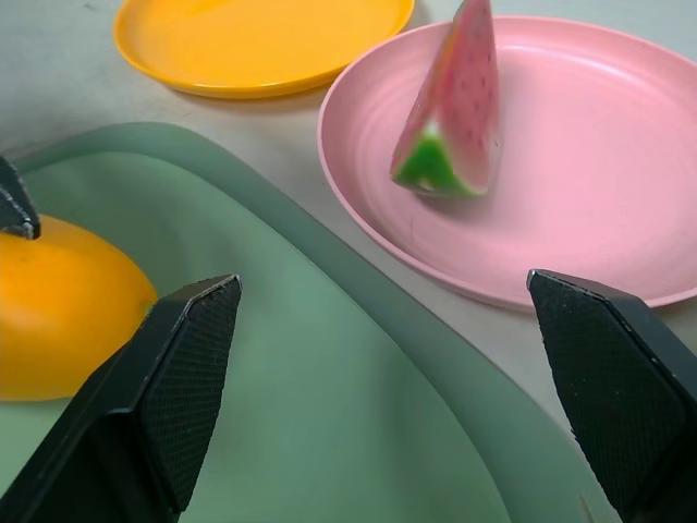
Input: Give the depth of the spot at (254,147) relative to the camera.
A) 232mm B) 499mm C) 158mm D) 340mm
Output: A
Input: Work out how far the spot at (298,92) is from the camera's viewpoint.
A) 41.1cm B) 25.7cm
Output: B
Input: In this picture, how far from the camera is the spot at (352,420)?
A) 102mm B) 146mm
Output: B
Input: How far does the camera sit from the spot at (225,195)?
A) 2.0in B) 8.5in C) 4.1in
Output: B
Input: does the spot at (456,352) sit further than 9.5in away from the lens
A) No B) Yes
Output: A
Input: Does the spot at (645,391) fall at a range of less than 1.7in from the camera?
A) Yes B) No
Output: B
